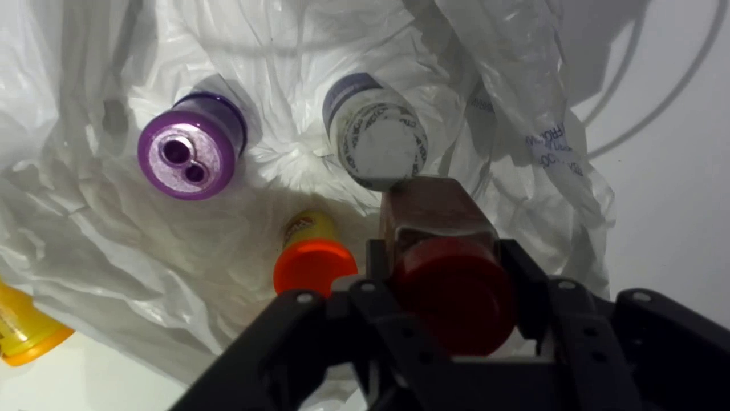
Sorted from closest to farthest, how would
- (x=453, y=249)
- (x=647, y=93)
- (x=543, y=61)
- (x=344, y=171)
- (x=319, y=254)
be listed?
(x=453, y=249)
(x=543, y=61)
(x=319, y=254)
(x=344, y=171)
(x=647, y=93)

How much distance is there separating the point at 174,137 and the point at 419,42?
14.5 cm

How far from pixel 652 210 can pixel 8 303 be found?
1.538ft

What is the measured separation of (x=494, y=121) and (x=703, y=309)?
0.357 meters

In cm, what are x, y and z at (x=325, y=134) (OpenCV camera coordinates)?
(-2.6, -4.6, 26.0)

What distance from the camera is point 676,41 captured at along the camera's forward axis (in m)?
0.289

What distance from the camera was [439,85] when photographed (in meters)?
0.259

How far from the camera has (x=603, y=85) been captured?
0.294 meters

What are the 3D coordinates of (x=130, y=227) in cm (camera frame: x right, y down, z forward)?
(-12.5, 1.0, 22.1)

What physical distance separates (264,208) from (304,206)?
26mm

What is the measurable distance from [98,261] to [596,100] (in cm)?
31.9

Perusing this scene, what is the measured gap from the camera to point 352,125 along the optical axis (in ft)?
0.610

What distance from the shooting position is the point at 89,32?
0.187 m

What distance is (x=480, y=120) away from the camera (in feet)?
0.864

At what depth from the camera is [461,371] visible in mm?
84

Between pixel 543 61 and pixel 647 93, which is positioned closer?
pixel 543 61

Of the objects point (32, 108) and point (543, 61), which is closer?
point (32, 108)

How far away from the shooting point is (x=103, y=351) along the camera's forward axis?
12.73 inches

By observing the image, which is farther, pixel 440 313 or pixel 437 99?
pixel 437 99

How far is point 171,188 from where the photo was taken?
0.678 feet

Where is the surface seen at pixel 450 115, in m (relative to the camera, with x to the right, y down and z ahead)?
(0.054, -0.060, 0.270)

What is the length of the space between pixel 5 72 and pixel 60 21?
2.9cm

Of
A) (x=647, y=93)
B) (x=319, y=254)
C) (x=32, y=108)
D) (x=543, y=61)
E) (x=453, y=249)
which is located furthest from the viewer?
(x=647, y=93)
